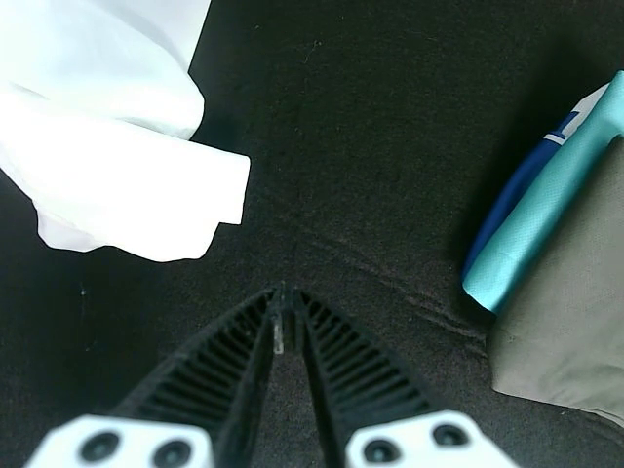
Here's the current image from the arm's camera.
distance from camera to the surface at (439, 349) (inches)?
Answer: Roughly 11.4 inches.
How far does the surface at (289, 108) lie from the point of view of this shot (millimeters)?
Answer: Roughly 261 millimeters.
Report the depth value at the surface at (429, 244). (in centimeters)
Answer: Roughly 28.1 centimeters.
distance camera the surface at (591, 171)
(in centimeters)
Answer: Roughly 23.1 centimeters.
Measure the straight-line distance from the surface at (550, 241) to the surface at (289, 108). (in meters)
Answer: Roughly 0.164 meters.
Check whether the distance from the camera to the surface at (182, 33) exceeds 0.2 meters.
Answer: Yes.
